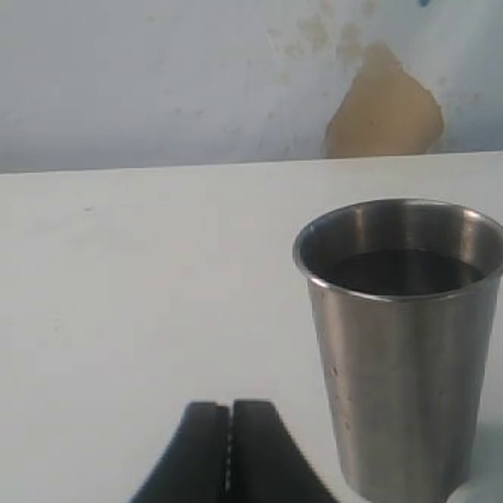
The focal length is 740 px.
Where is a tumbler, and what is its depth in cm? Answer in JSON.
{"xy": [403, 353], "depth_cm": 29.3}
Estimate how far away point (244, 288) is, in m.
0.54
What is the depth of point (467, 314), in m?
0.29
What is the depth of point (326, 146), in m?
0.78
